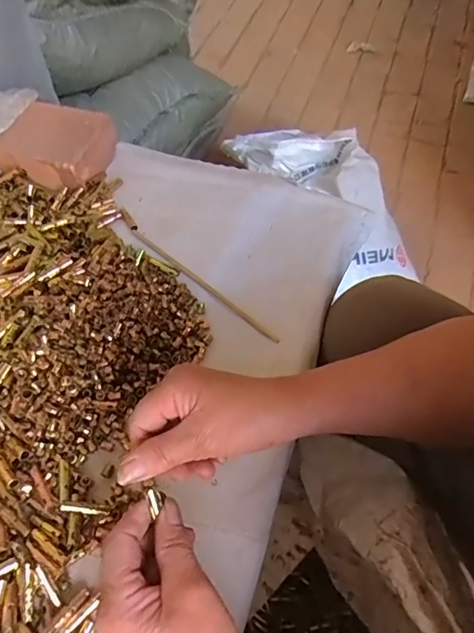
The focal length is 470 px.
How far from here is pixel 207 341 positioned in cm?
47.6

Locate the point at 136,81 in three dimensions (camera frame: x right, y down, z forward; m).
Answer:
(-0.214, -0.498, 0.993)

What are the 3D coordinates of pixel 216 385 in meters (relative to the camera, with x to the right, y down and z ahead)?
(-0.014, 0.047, 0.318)

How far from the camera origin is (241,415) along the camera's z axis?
0.311 meters

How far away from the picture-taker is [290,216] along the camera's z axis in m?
0.552

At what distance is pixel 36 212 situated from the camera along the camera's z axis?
0.533m

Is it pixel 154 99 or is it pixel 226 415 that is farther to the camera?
pixel 154 99

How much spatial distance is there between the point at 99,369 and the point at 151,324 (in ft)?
0.217

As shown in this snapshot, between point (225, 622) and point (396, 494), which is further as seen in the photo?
point (396, 494)

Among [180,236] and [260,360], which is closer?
[260,360]

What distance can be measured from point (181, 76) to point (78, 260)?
76.0 centimetres

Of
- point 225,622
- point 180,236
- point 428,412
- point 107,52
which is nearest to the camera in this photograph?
point 225,622

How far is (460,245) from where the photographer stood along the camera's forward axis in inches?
47.97

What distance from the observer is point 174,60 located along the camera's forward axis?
1059 millimetres

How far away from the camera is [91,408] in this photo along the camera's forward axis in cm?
43.4

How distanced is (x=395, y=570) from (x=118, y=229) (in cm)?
44.4

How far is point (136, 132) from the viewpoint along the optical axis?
1.001m

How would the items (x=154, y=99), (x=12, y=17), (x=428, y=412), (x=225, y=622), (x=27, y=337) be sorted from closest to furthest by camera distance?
(x=225, y=622) → (x=428, y=412) → (x=27, y=337) → (x=12, y=17) → (x=154, y=99)

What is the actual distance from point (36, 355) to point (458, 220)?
1.147 meters

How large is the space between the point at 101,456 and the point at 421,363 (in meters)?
0.285

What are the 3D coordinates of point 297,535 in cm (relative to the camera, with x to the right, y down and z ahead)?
(6.7, 24.1, 51.3)

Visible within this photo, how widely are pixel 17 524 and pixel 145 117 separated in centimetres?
86.3

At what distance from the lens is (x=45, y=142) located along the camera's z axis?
564 mm
